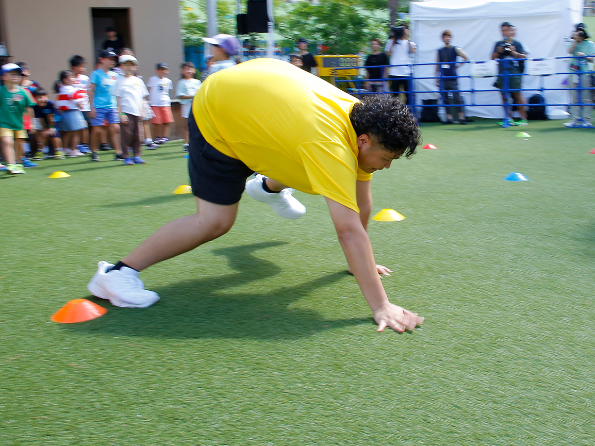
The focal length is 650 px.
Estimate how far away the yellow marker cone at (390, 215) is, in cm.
484.8
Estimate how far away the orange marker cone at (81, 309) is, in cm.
301.4
